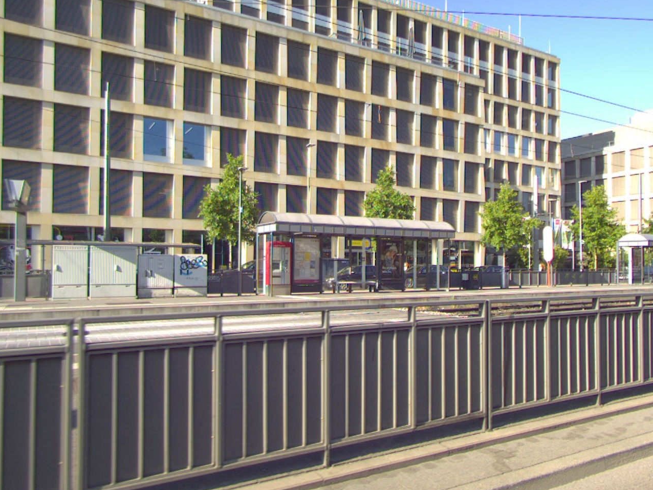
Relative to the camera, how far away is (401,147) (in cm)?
4549

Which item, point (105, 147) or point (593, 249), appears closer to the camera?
point (105, 147)

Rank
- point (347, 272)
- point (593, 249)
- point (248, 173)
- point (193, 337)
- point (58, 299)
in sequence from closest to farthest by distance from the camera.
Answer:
point (193, 337) < point (58, 299) < point (347, 272) < point (248, 173) < point (593, 249)

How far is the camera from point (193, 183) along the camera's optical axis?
36.2 m

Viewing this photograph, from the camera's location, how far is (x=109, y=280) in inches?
645

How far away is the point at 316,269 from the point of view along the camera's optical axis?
2042cm

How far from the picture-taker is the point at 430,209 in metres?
47.5

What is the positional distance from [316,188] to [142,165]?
13.8 metres

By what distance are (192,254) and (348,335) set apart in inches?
440

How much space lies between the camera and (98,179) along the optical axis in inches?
1302

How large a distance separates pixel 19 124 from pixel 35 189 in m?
3.89

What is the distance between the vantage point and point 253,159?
38637 millimetres

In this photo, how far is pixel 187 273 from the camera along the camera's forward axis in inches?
690

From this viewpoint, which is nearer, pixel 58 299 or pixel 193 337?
pixel 193 337

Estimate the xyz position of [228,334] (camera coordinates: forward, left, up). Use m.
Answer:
(10.09, 1.97, -1.73)

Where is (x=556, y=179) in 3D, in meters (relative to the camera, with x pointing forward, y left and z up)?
(73.77, -33.40, 9.07)

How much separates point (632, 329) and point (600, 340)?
0.58 meters

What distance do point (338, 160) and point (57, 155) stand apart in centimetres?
2092

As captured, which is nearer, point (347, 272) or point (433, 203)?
point (347, 272)

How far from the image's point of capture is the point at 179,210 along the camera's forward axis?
35.5 m

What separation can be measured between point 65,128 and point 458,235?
34.5 meters

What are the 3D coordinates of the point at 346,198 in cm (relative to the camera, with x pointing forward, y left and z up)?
(4280, -170, 374)

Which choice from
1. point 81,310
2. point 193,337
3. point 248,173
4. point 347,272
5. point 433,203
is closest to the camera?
point 193,337
